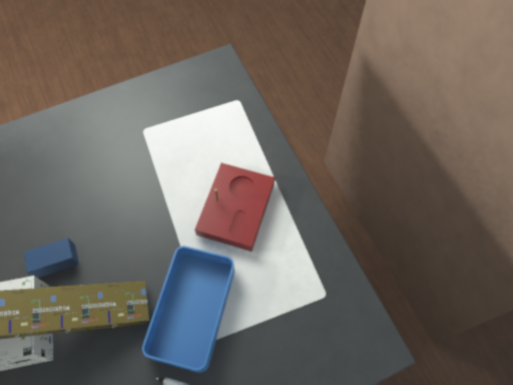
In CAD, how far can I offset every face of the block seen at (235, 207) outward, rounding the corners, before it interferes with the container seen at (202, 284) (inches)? 1.2 inches
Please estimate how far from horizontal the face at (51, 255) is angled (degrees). 0°
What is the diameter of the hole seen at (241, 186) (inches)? 1.8 inches
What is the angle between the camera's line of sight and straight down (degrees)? 26°
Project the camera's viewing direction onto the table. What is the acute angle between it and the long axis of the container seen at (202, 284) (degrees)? 14°
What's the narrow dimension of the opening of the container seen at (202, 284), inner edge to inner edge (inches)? 3.8 inches
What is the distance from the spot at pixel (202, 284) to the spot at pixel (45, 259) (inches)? 10.4 inches
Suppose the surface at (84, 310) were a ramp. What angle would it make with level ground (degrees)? 25°
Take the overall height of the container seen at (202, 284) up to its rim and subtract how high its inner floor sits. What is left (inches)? 1.5 inches
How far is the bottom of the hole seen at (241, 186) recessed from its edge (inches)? 0.3 inches
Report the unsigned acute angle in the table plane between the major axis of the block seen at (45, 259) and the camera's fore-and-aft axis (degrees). 70°
